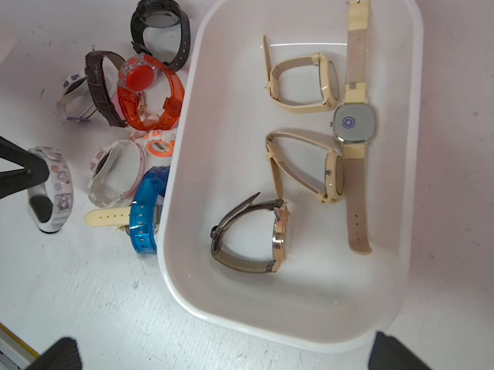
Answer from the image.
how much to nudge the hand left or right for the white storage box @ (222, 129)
Just about 10 millimeters left.
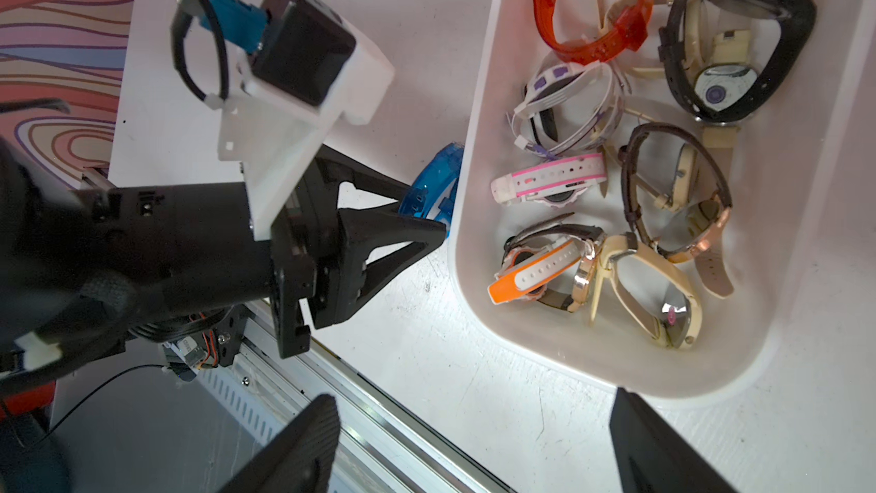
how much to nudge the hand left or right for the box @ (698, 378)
Just about 106 millimeters right.
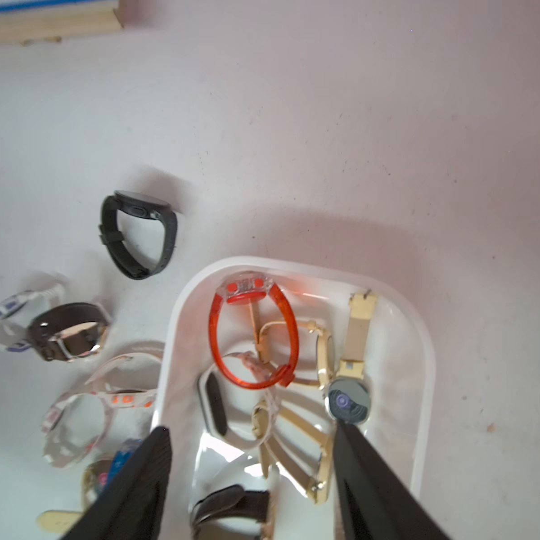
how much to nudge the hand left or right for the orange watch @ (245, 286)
Just about 10 millimeters left.
